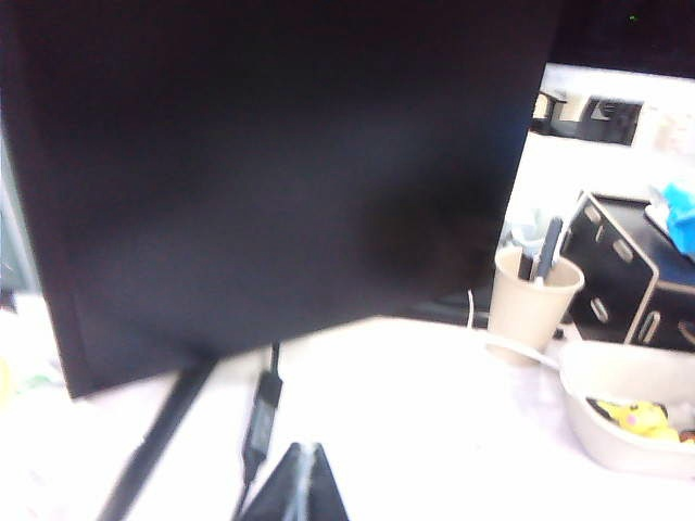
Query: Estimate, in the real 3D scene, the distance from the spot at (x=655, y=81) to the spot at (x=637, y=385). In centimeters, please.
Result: That's roughly 25.2 centimeters.
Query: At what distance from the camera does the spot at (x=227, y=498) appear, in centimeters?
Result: It's 31.6 centimeters away.
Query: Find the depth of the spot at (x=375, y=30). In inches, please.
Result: Its depth is about 11.9 inches.
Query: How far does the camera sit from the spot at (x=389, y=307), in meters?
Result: Around 0.436 meters.
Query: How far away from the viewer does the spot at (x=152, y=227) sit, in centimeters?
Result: 28.9 centimeters or so.
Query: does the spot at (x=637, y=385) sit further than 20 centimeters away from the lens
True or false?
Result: True.
